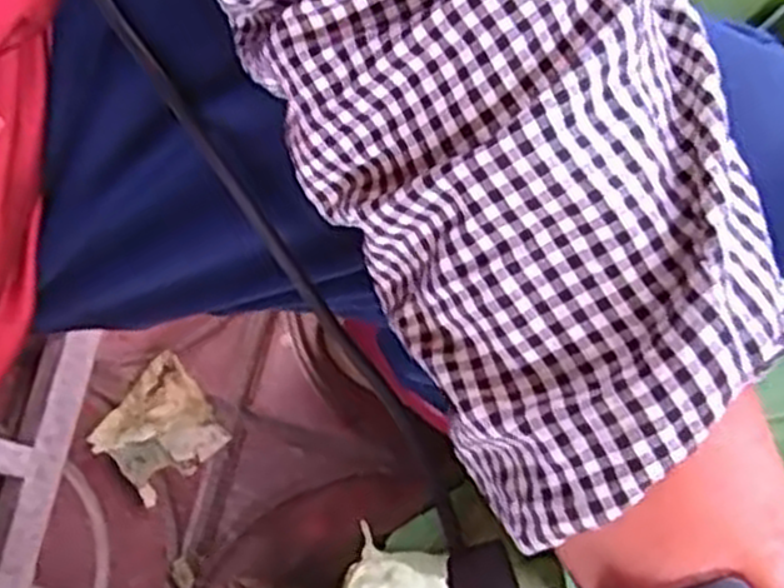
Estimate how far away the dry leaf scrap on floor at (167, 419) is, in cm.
72.2
